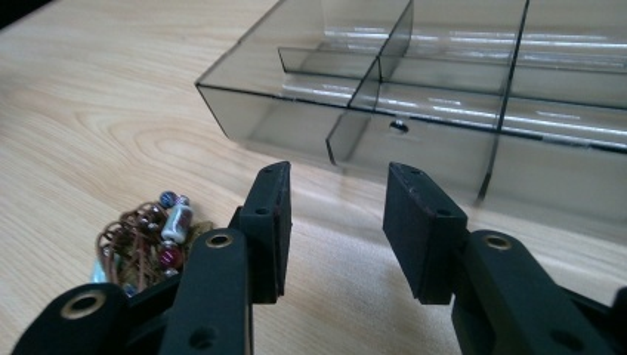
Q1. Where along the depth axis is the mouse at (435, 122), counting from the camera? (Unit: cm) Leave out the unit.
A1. not visible

